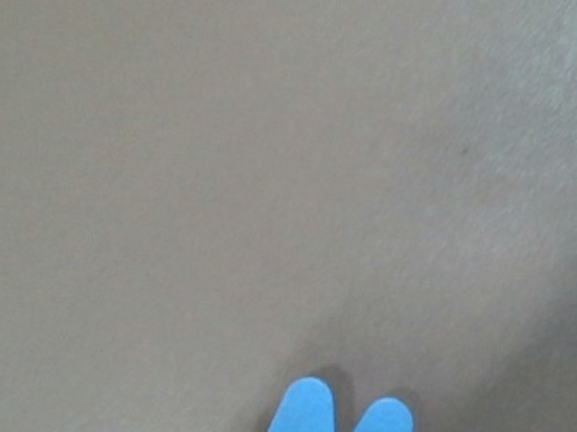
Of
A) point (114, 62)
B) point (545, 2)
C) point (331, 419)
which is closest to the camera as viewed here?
point (331, 419)

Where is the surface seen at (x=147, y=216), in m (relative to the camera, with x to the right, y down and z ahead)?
(-0.037, 0.000, 0.184)

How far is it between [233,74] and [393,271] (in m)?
0.069

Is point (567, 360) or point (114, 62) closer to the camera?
point (567, 360)

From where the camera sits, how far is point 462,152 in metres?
0.168

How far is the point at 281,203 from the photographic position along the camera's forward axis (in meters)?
0.176

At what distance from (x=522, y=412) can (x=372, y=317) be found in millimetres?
43

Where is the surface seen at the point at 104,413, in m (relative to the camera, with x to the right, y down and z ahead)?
(-0.047, 0.051, 0.175)

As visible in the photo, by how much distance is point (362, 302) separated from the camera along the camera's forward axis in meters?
0.166

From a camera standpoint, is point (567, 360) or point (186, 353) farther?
point (186, 353)

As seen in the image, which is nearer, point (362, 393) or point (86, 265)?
point (362, 393)

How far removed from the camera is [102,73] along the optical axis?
0.642ft

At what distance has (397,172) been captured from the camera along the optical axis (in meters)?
0.171

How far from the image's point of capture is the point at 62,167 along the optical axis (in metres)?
0.192

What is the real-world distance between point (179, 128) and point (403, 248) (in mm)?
69

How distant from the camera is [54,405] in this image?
0.585 feet

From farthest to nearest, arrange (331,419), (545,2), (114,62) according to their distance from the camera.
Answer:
(114,62), (545,2), (331,419)

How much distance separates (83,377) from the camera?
0.178 meters

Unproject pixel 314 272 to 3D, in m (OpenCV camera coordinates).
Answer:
(0.007, 0.015, 0.170)

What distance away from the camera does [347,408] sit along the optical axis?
0.530ft

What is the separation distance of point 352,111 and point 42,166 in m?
0.087

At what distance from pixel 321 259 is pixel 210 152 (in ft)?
0.138

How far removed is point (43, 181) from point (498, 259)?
12.4 cm
